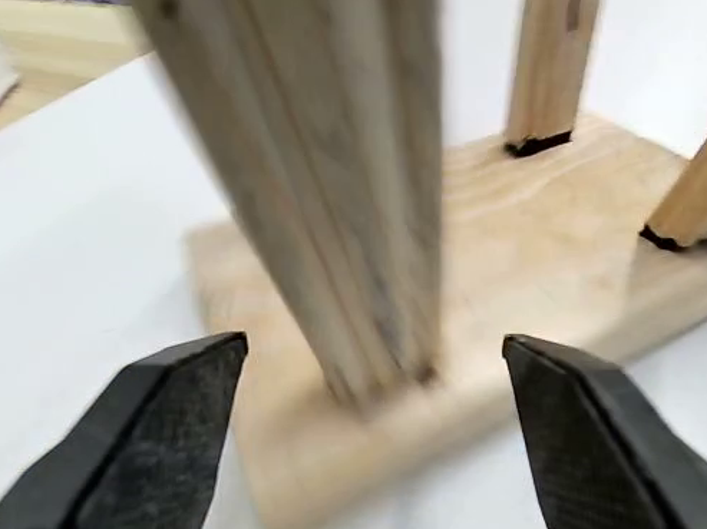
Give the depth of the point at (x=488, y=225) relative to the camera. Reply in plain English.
Maybe 20.1 centimeters.

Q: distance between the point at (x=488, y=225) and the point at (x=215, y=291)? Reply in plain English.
roughly 12.5 centimeters

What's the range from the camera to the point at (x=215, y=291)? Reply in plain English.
It's 18.3 centimeters away.

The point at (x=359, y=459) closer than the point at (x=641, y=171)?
Yes.

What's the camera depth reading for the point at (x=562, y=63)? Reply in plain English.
Its depth is about 21.4 centimeters.

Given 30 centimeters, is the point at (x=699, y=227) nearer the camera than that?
Yes.

